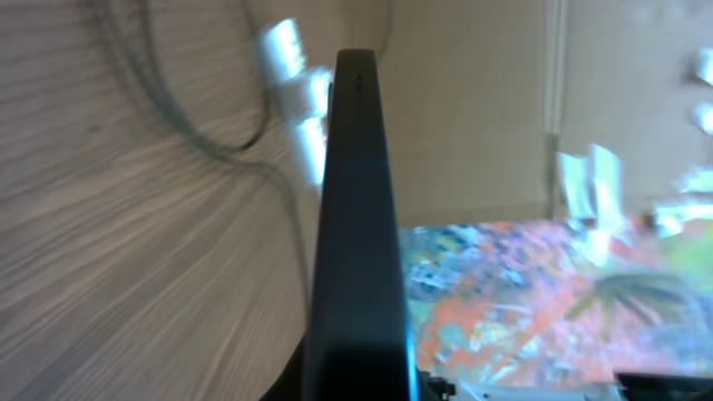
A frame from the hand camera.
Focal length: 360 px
the point at (224, 62) depth estimate - 33 centimetres
the point at (526, 36) z distance from camera - 75 centimetres
the point at (49, 47) depth from viewpoint - 18 centimetres
depth of the point at (26, 365) - 16 centimetres
d(the point at (526, 36), the point at (224, 62)) - 67 centimetres
the point at (96, 213) or the point at (419, 49) farther away - The point at (419, 49)
the point at (347, 174) depth (from camera) - 8 centimetres
